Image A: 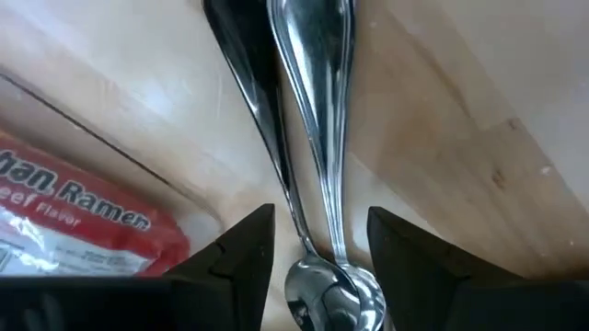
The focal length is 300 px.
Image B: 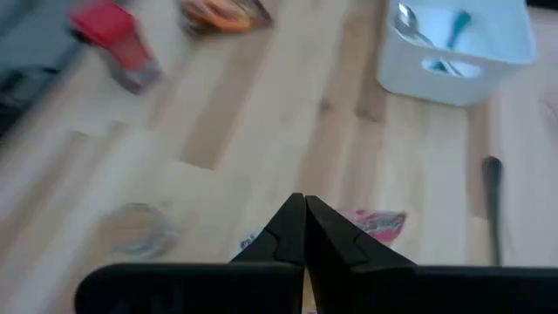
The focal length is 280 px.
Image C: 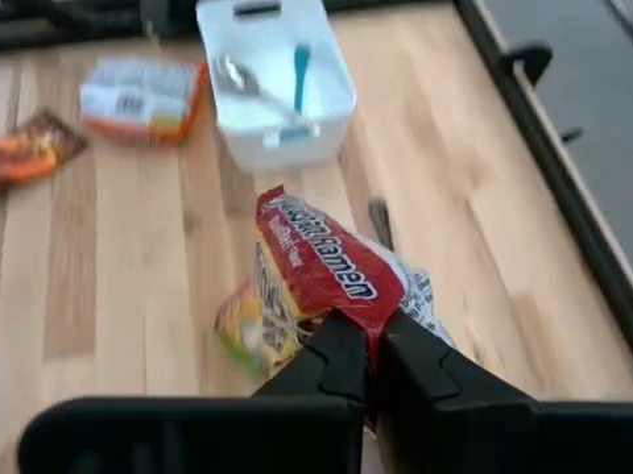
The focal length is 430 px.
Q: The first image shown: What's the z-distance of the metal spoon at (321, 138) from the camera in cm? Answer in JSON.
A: {"result_cm": 9.2}
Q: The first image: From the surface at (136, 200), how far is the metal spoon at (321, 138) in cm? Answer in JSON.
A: {"result_cm": 8.4}
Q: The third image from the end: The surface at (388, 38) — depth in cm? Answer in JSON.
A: {"result_cm": 7.3}
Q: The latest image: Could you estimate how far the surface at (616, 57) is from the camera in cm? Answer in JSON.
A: {"result_cm": 181.8}
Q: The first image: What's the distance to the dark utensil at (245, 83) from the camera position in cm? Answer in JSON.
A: {"result_cm": 8.7}
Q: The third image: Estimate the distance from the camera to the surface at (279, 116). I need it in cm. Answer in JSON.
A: {"result_cm": 50.3}
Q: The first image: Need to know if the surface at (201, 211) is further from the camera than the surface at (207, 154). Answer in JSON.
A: {"result": true}
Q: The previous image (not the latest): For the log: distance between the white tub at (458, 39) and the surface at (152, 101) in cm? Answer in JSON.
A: {"result_cm": 41.8}
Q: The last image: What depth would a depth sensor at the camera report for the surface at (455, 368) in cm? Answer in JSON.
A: {"result_cm": 6.6}
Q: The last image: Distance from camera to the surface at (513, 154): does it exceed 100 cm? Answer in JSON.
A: {"result": false}
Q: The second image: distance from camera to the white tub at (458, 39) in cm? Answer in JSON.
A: {"result_cm": 39.3}
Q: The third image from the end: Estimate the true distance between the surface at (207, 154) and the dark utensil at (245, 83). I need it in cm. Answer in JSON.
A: {"result_cm": 4.0}
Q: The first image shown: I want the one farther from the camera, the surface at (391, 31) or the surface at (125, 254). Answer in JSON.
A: {"result": "surface at (125, 254)"}
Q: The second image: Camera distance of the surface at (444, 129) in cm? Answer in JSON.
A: {"result_cm": 33.4}
